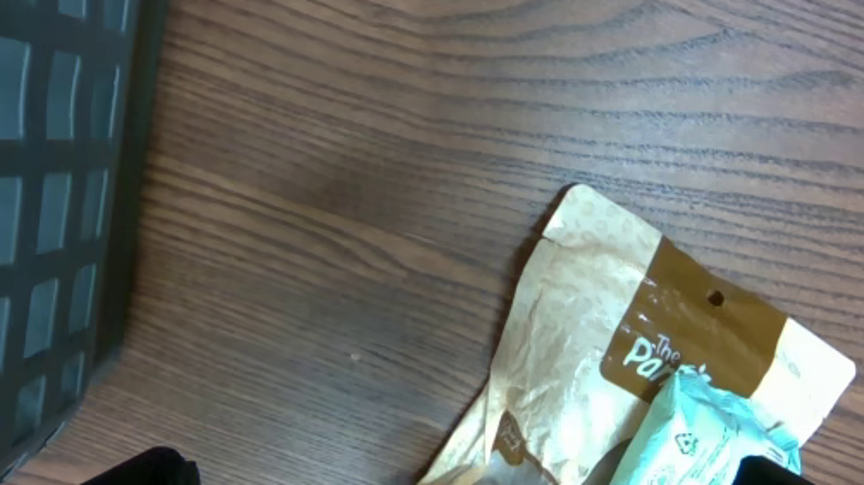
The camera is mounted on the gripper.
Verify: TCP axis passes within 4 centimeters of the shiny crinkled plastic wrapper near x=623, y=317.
No

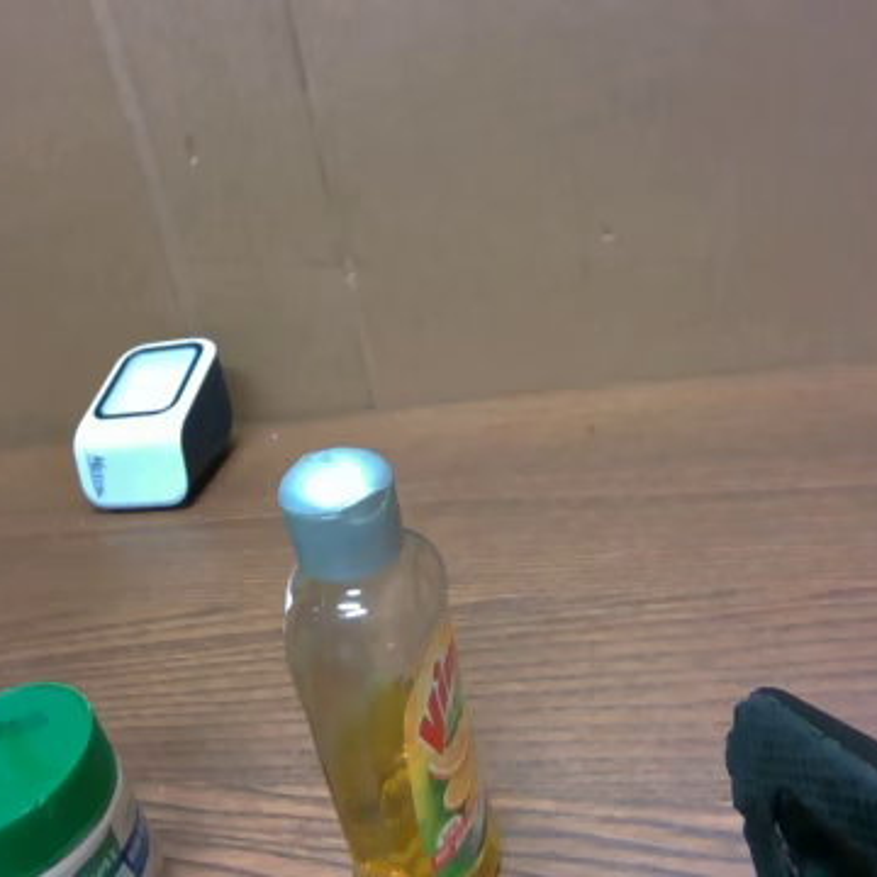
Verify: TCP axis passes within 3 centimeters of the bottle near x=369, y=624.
No

